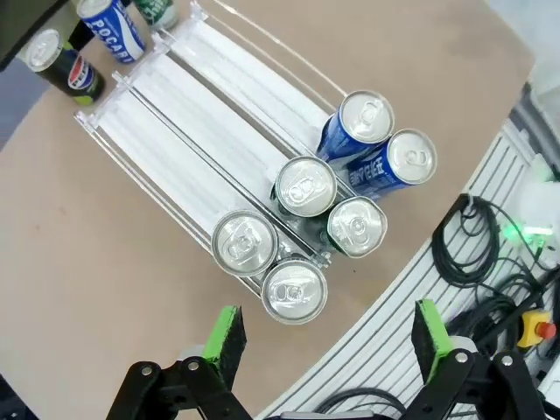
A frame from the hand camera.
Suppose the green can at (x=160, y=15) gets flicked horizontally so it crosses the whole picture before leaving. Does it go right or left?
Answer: right
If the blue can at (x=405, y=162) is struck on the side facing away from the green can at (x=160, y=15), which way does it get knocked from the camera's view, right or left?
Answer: left
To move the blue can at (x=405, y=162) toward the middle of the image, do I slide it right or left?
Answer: left
